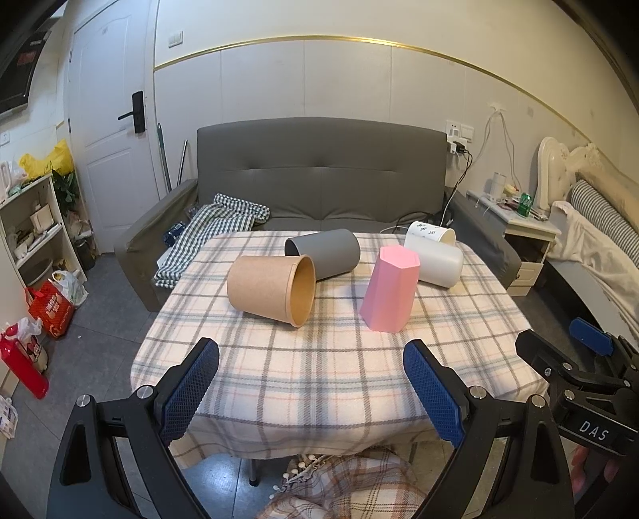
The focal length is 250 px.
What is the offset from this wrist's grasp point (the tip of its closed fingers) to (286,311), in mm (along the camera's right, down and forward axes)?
(-25, 7, 131)

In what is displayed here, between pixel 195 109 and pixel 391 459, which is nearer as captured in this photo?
pixel 391 459

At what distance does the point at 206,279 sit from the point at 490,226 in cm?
97.3

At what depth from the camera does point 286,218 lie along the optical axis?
105.5cm

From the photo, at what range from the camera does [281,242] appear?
483mm

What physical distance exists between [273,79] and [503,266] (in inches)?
46.74

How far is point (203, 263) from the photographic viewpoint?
422mm

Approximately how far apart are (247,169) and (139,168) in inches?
29.39

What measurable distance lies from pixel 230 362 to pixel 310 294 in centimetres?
14.1

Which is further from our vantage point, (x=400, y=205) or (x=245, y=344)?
(x=400, y=205)

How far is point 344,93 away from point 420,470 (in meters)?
1.436

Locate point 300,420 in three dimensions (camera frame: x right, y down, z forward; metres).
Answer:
(-0.009, 0.140, 0.204)

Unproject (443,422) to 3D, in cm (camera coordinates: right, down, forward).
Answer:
(4.7, 5.3, 6.6)

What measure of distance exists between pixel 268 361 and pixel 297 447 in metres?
0.106

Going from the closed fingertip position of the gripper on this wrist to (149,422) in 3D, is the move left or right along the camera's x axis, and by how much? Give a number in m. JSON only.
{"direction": "left", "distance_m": 0.048}

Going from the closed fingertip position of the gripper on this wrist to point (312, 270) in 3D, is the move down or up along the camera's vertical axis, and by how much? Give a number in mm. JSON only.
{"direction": "up", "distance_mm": 39}

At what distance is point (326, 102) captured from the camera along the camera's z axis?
2.995 ft

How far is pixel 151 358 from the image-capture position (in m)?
0.249

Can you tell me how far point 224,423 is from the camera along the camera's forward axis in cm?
20.3

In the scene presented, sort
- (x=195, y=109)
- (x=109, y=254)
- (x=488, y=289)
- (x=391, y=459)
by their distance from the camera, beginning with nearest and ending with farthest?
(x=391, y=459)
(x=488, y=289)
(x=195, y=109)
(x=109, y=254)

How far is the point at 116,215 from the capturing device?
1.278 meters

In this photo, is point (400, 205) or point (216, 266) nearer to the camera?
point (216, 266)

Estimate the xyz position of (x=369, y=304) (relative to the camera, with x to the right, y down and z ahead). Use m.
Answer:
(0.073, 0.038, 0.298)

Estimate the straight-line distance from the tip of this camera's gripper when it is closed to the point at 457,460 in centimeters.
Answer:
9.9

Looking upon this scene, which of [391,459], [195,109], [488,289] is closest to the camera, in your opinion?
[391,459]

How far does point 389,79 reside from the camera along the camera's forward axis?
0.814m

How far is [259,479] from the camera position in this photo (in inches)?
19.92
